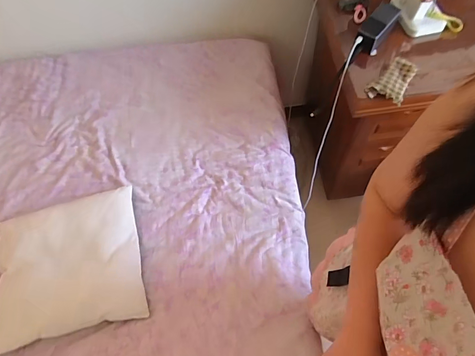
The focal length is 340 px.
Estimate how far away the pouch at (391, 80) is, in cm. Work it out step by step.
Opposite edges: (402, 57), (381, 97)
True span: about 10.1 cm
Span in the image = sqrt((402 - 381)^2 + (97 - 57)^2) = 45 px
Distance from the camera = focal length * true span / span in the image = 340 * 10.1 / 45 = 76.3 cm
